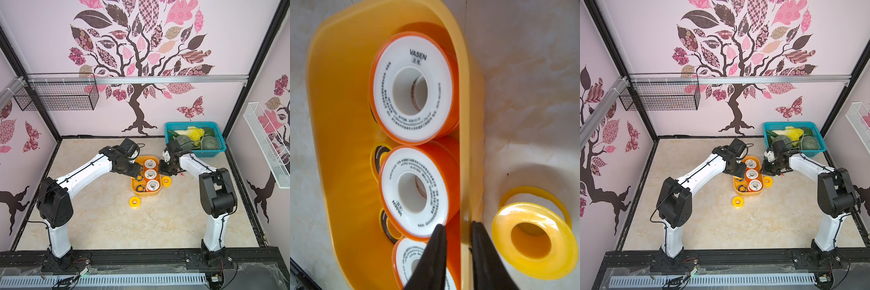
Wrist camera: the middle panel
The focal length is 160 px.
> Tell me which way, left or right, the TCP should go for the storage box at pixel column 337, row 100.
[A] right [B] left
[B]
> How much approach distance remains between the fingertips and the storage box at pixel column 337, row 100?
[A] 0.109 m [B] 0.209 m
[A]
